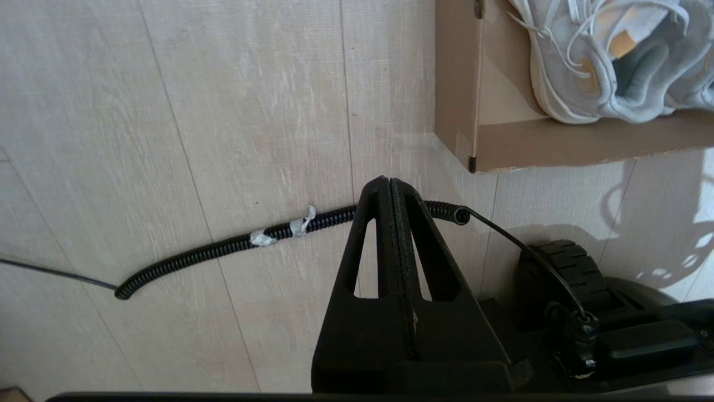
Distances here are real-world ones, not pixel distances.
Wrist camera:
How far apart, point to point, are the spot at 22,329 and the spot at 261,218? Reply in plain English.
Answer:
Looks like 45.3 cm.
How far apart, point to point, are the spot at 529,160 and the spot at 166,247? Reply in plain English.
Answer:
Looks like 48.6 cm.
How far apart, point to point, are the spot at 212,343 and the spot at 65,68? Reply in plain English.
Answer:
Looks like 46.1 cm.
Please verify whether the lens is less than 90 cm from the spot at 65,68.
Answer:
yes
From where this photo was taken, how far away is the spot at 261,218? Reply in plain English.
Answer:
51.2 cm.
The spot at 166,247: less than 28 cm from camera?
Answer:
no
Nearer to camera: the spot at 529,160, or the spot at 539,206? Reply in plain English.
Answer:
Pretty sure it's the spot at 529,160.
